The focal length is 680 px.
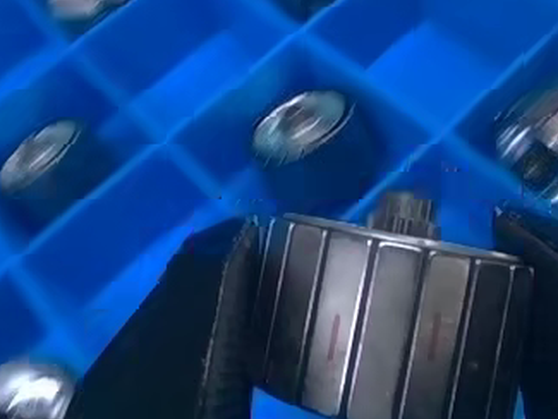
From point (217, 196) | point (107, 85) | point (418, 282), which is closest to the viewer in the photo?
point (418, 282)

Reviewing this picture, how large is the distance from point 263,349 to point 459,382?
2.7 cm

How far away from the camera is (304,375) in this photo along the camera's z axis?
0.091 m

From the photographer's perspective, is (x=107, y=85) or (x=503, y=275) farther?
(x=107, y=85)

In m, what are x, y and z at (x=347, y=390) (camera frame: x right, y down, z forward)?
(0.009, 0.024, 0.088)

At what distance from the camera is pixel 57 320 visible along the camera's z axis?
17.1cm

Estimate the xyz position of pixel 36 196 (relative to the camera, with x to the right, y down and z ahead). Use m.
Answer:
(-0.073, -0.004, 0.204)

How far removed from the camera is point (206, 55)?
0.239 metres

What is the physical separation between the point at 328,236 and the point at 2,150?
0.530 feet

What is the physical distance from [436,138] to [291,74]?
5.2 centimetres

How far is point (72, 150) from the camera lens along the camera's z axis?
208mm

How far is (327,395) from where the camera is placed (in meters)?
0.089

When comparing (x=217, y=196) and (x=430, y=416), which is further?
(x=217, y=196)

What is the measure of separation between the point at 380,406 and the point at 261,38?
0.154m

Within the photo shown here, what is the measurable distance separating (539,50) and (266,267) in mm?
115

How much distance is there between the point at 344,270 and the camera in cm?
8.9

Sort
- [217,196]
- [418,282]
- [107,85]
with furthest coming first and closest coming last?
1. [107,85]
2. [217,196]
3. [418,282]

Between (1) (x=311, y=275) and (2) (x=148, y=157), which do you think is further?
(2) (x=148, y=157)

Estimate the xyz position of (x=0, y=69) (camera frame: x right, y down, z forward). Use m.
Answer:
(-0.103, -0.052, 0.249)

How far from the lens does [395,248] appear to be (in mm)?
87

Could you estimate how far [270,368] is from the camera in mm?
94

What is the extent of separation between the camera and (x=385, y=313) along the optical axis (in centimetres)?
8.7

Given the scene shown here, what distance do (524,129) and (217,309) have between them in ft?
0.394
